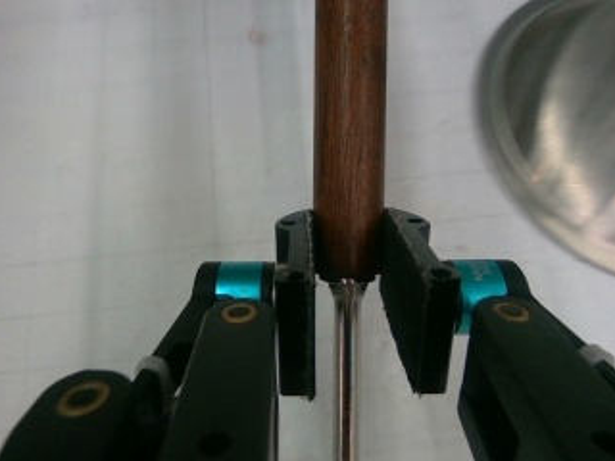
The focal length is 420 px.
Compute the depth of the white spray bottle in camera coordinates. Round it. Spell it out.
No white spray bottle in this image

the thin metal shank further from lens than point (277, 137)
Nope

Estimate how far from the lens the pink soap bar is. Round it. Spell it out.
Not in this picture

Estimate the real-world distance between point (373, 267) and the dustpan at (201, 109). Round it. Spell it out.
Not visible

